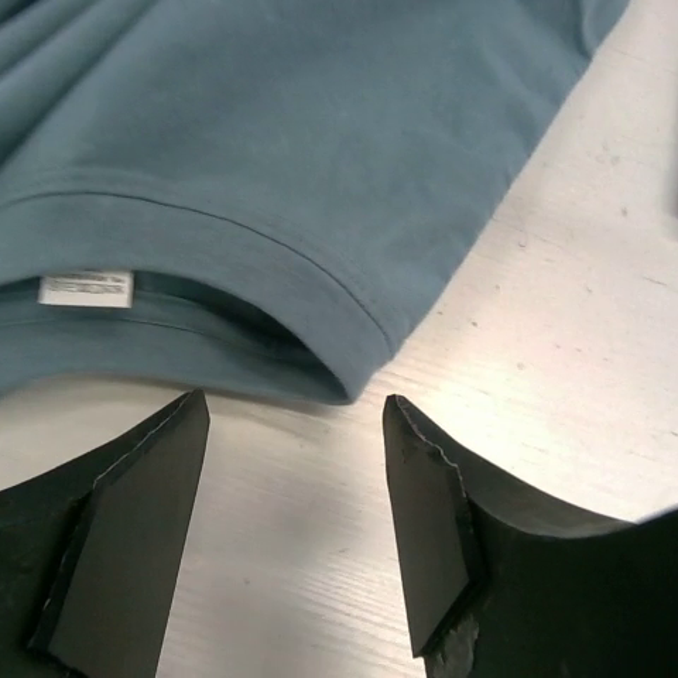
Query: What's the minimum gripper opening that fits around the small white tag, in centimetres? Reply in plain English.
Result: roughly 1.0 cm
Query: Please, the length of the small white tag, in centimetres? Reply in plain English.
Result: Approximately 2.5 cm.
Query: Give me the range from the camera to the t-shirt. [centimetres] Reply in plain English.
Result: Approximately 16.9 cm.
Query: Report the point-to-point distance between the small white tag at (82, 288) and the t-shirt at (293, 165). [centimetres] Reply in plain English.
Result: Roughly 7.2 cm in a straight line.
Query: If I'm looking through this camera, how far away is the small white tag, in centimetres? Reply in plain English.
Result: About 15.9 cm from the camera.
